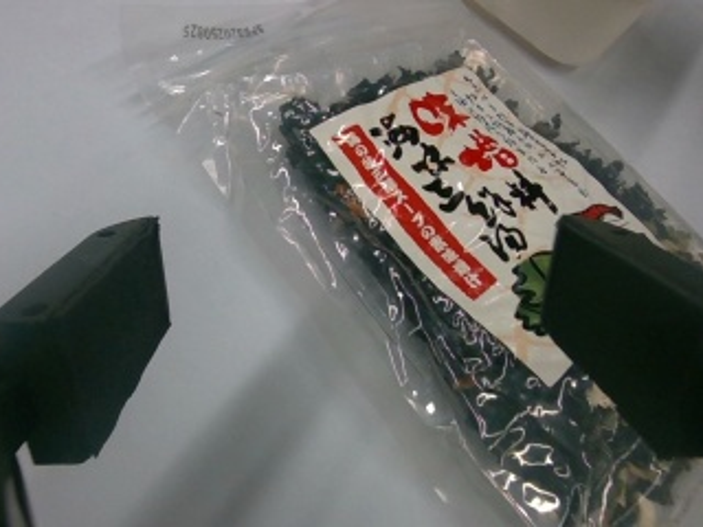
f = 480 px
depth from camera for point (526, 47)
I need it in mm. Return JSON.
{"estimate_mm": 282}
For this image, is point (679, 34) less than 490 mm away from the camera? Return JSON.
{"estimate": true}
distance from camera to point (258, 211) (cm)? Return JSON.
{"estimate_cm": 17.5}
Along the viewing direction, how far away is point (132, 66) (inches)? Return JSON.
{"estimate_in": 7.5}
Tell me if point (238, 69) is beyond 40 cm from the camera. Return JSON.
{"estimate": false}
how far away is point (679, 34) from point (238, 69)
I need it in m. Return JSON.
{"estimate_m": 0.331}
